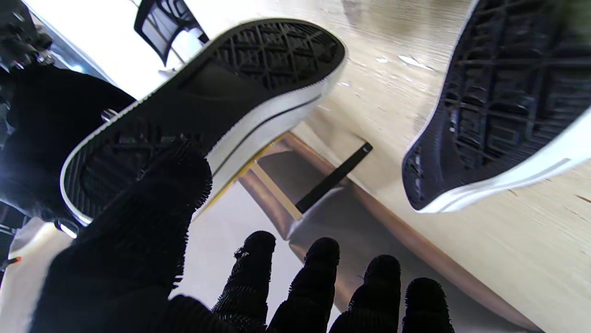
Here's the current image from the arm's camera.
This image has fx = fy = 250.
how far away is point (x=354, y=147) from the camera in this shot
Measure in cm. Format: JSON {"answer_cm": 46.7}
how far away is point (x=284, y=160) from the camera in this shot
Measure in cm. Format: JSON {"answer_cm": 74.0}
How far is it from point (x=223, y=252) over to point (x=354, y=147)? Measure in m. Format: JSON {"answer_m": 0.398}
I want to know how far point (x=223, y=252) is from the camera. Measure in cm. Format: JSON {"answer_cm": 61.7}
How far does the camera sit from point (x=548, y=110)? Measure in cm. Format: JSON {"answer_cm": 9.2}
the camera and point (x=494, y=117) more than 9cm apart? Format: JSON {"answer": true}
